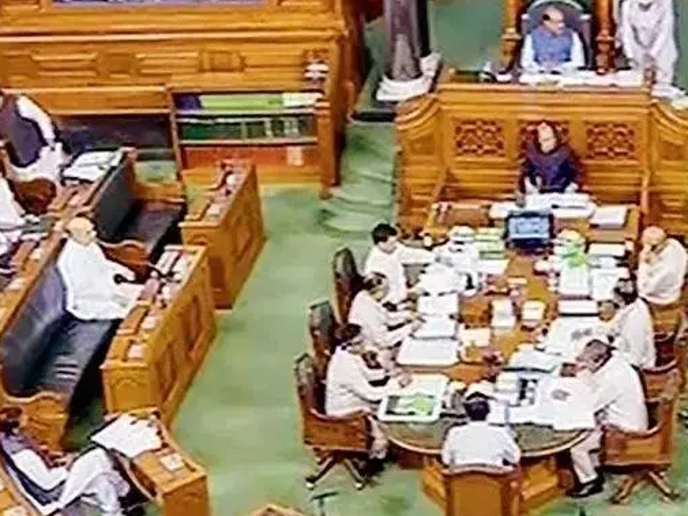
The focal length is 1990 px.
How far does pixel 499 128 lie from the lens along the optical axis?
15.2m

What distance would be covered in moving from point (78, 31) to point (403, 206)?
3.49m

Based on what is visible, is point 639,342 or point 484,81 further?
point 484,81

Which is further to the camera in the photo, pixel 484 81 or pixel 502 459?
pixel 484 81

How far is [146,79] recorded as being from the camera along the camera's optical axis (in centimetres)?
1717

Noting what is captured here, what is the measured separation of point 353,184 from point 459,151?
154 centimetres

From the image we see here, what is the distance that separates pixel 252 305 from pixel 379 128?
284 centimetres

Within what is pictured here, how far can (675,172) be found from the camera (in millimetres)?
14959

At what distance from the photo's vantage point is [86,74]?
17239mm

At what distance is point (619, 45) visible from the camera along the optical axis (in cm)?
1630

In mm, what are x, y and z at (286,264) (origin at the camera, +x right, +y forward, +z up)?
(-440, 15569, -54)

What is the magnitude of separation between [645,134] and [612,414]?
3377 mm

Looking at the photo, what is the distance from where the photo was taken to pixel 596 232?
47.0ft

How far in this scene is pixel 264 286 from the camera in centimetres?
1529

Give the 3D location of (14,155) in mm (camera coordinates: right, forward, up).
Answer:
(-2602, 16167, 805)

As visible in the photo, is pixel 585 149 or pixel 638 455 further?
pixel 585 149

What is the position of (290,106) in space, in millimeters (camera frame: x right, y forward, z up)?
(-428, 16455, 1236)

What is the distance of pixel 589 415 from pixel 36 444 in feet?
11.0

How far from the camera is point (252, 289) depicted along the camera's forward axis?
15.3 meters

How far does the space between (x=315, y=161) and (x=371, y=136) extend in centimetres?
77

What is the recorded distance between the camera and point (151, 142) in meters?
17.2
